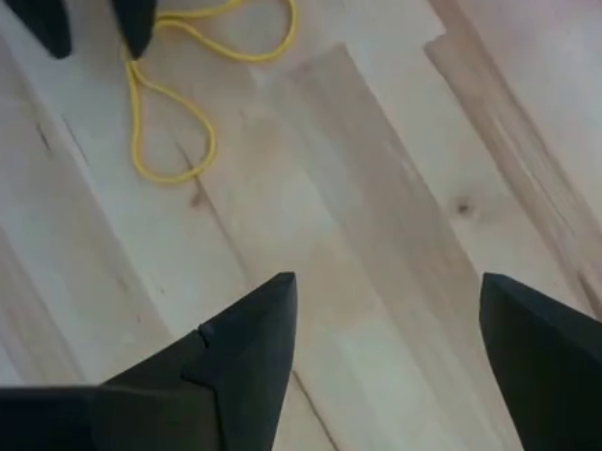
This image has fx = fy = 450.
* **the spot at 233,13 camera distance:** 0.212 m
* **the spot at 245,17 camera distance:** 0.212 m
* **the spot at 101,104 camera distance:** 0.221 m
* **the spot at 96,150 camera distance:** 0.221 m
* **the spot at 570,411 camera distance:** 0.067 m
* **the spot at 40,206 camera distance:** 0.224 m
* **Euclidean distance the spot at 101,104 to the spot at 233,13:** 0.075 m
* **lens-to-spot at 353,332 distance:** 0.205 m
